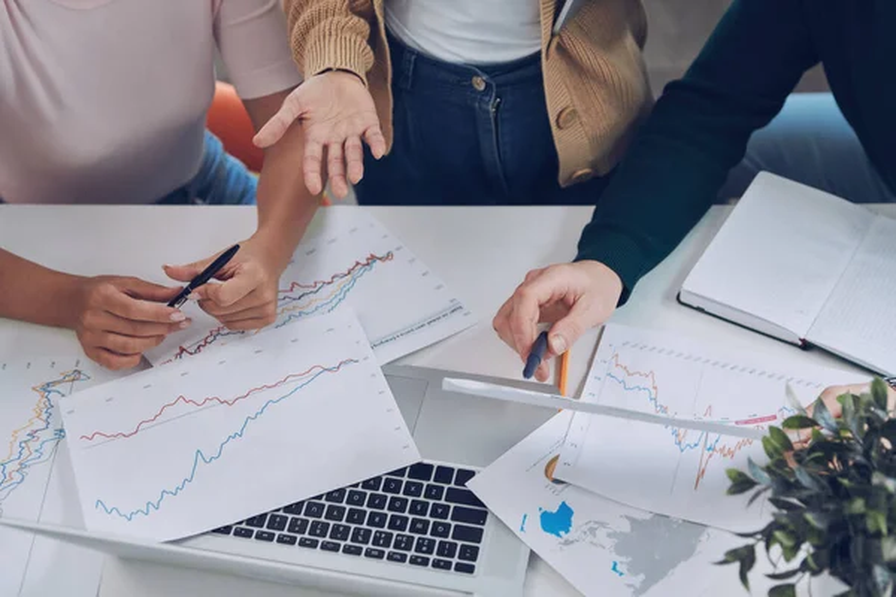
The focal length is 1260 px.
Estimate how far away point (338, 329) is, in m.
1.14
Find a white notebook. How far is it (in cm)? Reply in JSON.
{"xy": [804, 272], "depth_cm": 113.2}
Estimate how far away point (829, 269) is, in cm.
113.2
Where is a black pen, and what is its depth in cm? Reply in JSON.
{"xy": [203, 276], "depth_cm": 112.6}
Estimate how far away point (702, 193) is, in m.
1.20
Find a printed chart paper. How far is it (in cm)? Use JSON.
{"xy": [236, 430], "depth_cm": 107.8}
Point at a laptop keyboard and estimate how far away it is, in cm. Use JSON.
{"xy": [386, 520], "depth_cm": 102.1}
